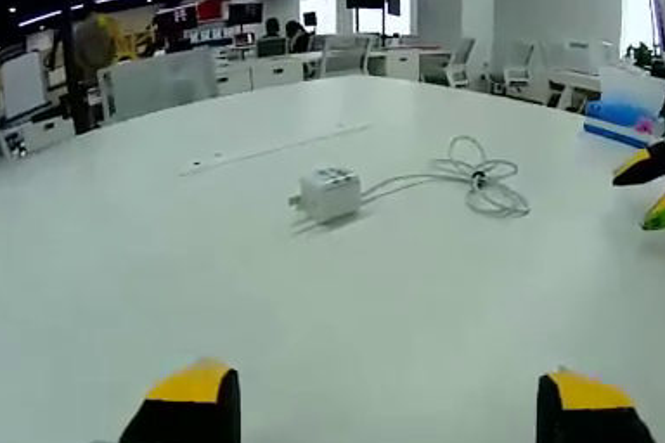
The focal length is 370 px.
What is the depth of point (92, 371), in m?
0.15
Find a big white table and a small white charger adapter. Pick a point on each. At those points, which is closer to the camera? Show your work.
Big white table: at (371, 312), depth: about 20.8 cm
Small white charger adapter: at (328, 192), depth: about 29.3 cm
Depths: 20.8 < 29.3
Answer: big white table
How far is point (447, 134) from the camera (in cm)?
54.0
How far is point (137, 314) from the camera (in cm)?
19.6
